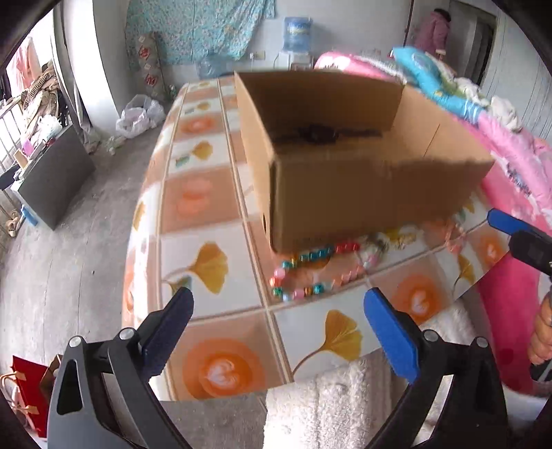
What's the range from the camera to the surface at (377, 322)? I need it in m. It's about 0.089 m away.
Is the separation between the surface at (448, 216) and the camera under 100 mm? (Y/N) N
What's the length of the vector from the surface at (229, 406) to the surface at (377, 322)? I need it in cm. Roughly 60.5 cm.
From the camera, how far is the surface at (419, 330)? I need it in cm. I'd say 6.5 cm.
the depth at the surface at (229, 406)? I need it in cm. 44.3 cm, roughly.
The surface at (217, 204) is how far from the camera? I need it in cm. The depth is 22.9 cm.
